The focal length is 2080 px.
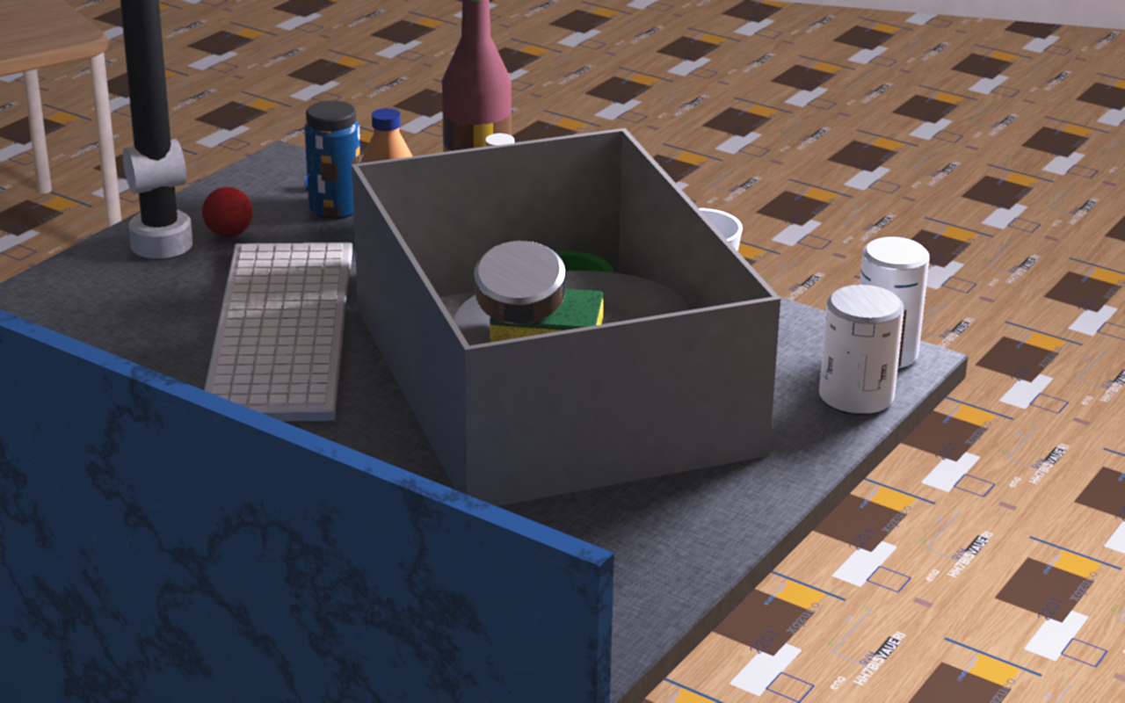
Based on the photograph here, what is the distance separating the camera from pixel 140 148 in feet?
7.418

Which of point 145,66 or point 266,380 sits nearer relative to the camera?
point 266,380

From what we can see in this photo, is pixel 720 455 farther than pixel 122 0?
No

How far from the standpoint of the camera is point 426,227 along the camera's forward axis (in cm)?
219.5

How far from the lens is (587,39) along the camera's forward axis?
5.041m

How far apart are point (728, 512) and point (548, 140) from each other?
0.501 meters

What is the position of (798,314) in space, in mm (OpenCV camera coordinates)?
(252, -40, 2225)

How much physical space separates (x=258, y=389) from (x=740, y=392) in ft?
1.561

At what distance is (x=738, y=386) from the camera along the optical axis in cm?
193.0

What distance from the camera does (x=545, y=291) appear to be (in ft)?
6.358

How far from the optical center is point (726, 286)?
6.578 ft

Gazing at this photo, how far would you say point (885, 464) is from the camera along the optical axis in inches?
134.89

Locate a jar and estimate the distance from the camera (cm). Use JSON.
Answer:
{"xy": [331, 157], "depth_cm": 236.2}

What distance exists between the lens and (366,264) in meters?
2.142

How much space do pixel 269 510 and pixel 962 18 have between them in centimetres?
379.6

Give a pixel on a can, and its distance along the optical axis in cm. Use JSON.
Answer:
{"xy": [860, 349], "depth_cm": 200.6}

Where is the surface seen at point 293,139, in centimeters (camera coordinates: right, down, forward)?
(-58.2, -46.0, 451.8)

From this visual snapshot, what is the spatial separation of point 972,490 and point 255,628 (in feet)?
5.897

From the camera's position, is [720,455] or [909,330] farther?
[909,330]
